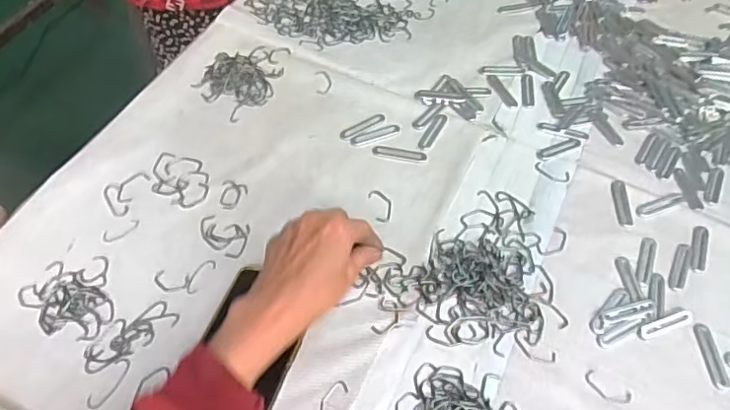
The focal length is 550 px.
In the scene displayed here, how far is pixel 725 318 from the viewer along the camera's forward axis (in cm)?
50.9

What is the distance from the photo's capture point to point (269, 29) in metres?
0.71

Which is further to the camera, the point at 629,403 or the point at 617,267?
the point at 617,267

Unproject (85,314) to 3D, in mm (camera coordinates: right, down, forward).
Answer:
(-240, 94, 474)

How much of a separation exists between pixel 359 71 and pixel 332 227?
0.33 metres

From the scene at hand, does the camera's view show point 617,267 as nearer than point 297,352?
No

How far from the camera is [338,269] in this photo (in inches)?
15.69

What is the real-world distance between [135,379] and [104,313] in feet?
0.23

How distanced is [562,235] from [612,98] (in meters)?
0.23

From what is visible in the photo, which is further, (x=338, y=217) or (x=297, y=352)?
(x=297, y=352)

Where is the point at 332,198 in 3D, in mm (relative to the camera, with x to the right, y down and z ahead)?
(-33, -7, 567)

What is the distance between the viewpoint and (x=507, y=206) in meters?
0.57

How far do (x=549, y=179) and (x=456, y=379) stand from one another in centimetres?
25.6

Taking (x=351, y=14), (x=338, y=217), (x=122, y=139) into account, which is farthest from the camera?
(x=351, y=14)

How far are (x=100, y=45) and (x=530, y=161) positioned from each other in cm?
187.0

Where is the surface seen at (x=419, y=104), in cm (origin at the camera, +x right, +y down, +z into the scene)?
(6.5, -11.8, 65.3)

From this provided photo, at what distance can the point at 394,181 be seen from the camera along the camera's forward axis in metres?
0.59

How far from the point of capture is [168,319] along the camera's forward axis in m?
0.48

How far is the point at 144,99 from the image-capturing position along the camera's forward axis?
2.061 ft

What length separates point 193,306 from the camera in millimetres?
487

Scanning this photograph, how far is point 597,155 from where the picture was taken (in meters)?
0.63

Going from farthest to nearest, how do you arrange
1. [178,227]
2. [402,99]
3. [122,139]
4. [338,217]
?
[402,99] > [122,139] > [178,227] > [338,217]

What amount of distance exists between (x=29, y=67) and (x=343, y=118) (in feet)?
5.16
